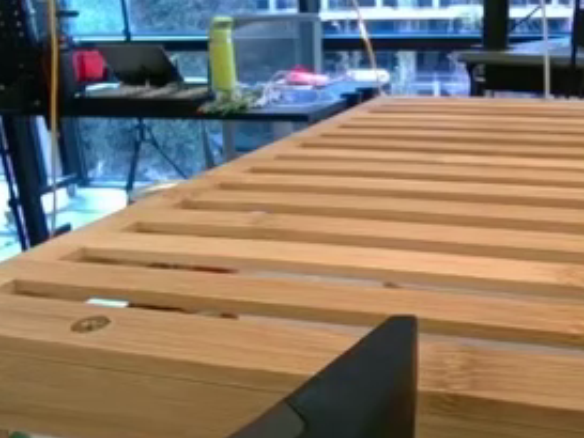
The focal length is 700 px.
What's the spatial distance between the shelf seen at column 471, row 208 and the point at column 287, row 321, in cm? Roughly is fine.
9 cm.
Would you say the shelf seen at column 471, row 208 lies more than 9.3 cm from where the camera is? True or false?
True.
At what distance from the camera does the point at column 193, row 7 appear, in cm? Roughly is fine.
371 cm.
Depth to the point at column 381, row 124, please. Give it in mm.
393 mm.
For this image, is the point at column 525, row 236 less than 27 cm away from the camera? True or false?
True.
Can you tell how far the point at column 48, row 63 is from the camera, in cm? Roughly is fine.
236 cm.
